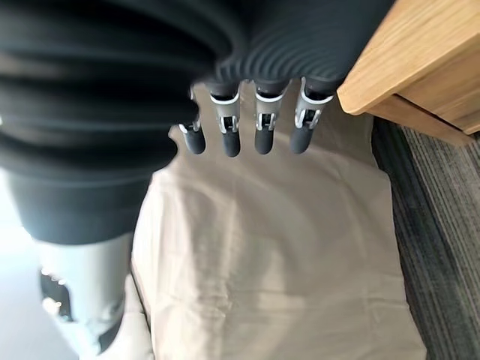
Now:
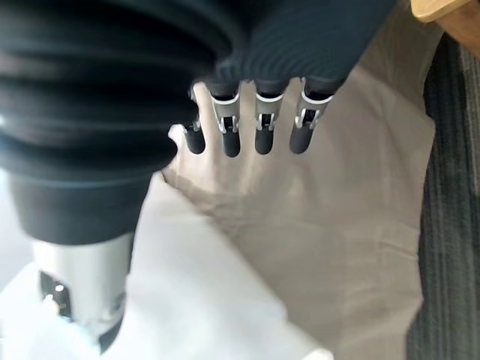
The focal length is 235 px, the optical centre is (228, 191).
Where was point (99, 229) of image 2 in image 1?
on the gripper
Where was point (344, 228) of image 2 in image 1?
[330, 292]
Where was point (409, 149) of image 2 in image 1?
[371, 203]
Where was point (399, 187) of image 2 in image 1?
[372, 239]
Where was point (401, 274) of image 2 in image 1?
[397, 328]
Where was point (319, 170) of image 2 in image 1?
[295, 239]
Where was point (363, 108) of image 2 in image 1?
[322, 175]
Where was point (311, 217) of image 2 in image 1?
[296, 287]
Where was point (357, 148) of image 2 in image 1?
[325, 212]
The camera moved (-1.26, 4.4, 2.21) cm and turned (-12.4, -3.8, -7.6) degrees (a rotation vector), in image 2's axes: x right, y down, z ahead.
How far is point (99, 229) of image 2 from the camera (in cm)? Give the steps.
In image 1: it moves with the camera, so can't triangulate
Depth ≈ 6.0 cm
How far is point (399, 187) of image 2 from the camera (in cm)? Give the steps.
In image 1: (372, 239)
Lens distortion: small
Without the rotation = (372, 239) rotated by (12.4, 3.8, 7.6) degrees = (385, 208)
Shift in y = 208 - 187 = 21 px
Pixels from centre = 208 - 191 = 17 px
Depth = (focal length * move down - pixels from centre * move ahead) / shift = (235 * 4.4 - 17 * 2.21) / 21 = (1034 - 37.57) / 21 = 996.43 / 21 = 47.4 cm
